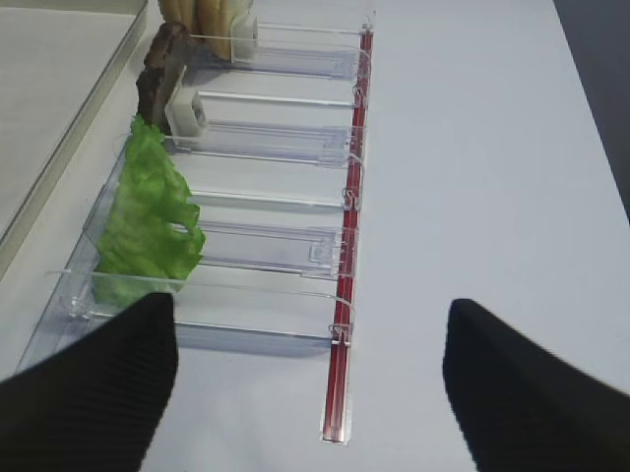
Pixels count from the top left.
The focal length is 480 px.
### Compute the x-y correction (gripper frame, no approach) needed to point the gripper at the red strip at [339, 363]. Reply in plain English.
The alignment correction needed for the red strip at [339, 363] in the gripper frame is 0.6 in right and 4.7 in down.

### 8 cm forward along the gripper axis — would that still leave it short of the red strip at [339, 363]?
yes

